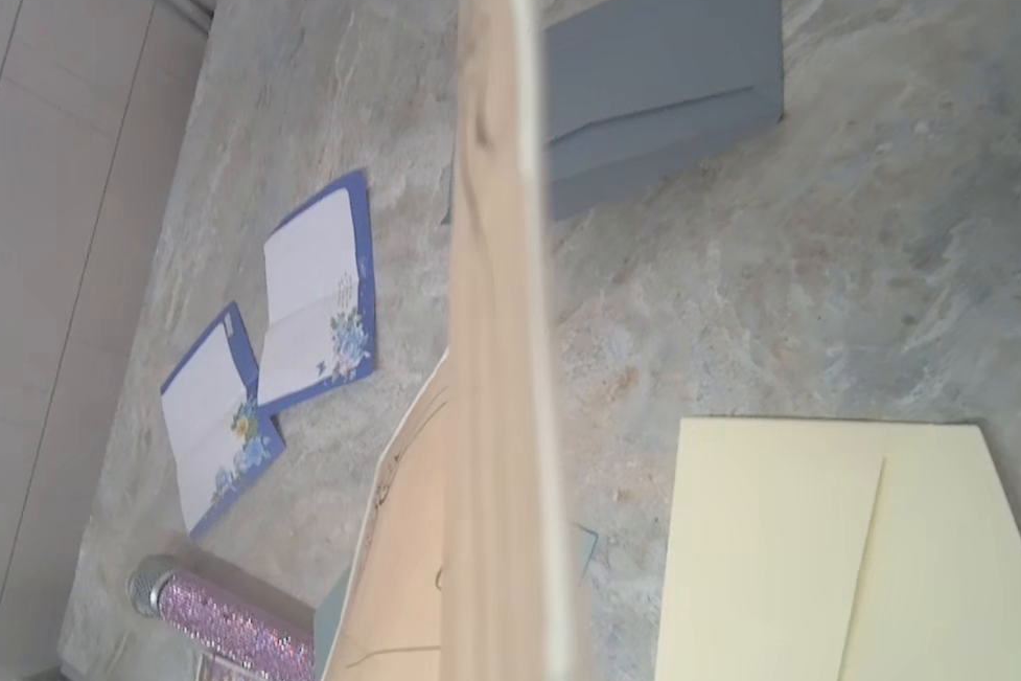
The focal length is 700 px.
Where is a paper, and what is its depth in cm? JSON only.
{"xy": [322, 244], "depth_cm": 59.6}
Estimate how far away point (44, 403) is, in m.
0.751
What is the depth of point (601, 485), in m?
0.405
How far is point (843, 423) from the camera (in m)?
0.336
